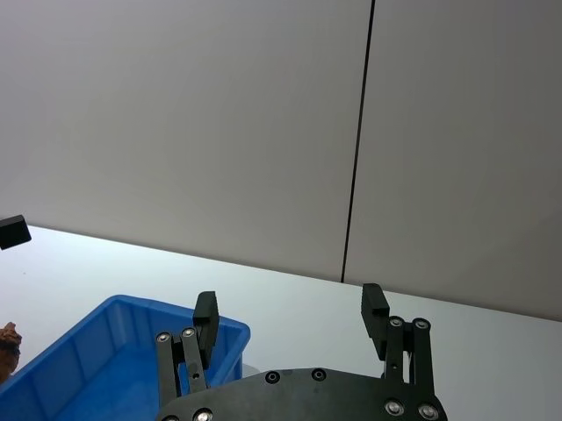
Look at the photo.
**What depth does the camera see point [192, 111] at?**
Approximately 54.3 cm

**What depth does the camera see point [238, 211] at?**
Approximately 58.5 cm

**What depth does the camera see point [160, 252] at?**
Approximately 63.9 cm

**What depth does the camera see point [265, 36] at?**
Approximately 47.1 cm

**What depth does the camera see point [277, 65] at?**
Approximately 48.0 cm

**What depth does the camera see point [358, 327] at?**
Approximately 47.1 cm

